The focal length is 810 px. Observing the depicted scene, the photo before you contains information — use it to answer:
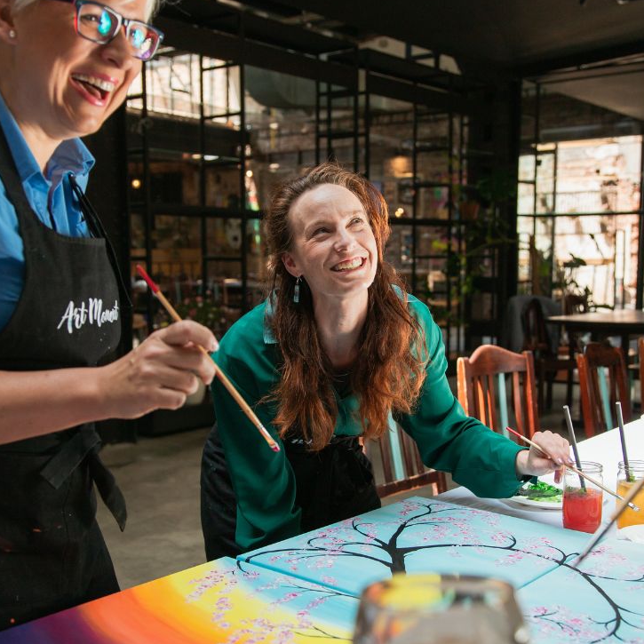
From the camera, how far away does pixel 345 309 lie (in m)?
2.20

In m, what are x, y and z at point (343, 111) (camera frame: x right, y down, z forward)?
(0.22, -2.09, 8.16)

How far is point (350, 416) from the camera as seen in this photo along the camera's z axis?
2119 millimetres

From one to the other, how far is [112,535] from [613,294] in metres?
7.59

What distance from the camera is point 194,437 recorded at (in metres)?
6.65

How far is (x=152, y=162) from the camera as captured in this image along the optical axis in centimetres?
642

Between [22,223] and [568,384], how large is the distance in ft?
20.9

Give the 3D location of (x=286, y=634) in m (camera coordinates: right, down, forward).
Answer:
(-0.05, 0.46, 1.16)

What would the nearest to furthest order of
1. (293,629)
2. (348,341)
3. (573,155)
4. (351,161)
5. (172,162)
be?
(293,629) < (348,341) < (172,162) < (351,161) < (573,155)

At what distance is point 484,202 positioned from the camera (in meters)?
9.93

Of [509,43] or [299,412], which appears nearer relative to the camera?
[299,412]

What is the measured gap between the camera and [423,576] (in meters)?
0.55

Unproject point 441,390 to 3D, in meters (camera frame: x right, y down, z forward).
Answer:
(0.32, 0.18, 2.17)

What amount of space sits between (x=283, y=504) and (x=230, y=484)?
0.26 meters

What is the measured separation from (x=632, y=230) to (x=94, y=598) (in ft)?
31.1

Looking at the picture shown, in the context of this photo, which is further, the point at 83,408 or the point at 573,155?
the point at 573,155

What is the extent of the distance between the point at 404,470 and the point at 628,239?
8.39 metres

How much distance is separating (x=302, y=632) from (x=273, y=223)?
4.69 ft

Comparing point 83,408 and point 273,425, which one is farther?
point 273,425

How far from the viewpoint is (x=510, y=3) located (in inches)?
288

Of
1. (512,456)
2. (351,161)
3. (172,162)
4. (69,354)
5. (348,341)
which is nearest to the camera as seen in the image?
(69,354)

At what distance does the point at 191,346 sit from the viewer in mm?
1186

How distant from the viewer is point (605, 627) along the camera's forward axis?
1.16 meters
